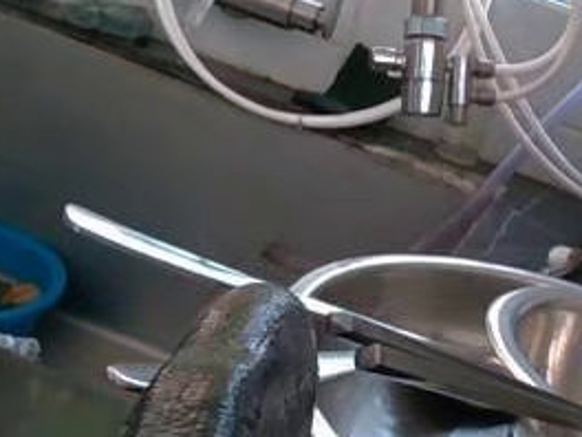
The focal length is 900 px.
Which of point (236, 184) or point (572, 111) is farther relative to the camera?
point (236, 184)

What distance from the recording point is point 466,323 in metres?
0.289

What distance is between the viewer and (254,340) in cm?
8.3

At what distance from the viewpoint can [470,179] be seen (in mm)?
592

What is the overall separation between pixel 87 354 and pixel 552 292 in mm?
502

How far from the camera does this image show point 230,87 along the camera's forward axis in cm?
65.0

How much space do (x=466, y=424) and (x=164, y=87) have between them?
46.2 centimetres

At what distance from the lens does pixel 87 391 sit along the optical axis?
21.6cm

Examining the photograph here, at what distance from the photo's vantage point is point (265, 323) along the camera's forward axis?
88 millimetres

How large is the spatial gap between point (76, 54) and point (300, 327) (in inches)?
24.54

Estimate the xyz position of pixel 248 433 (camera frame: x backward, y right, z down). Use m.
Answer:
(-0.070, -0.003, 0.017)

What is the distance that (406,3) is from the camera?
2.093ft

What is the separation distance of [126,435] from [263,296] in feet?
0.092

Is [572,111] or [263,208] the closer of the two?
[572,111]

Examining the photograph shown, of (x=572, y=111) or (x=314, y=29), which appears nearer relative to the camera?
(x=572, y=111)

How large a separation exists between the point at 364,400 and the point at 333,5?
0.461 metres

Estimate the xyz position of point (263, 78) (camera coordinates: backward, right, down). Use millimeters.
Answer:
(-682, -19, -105)

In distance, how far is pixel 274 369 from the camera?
8.2cm

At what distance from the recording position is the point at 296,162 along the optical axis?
24.88 inches

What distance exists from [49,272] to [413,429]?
0.504 metres

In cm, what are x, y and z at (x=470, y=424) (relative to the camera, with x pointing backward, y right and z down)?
(-25.0, 5.2, 6.0)
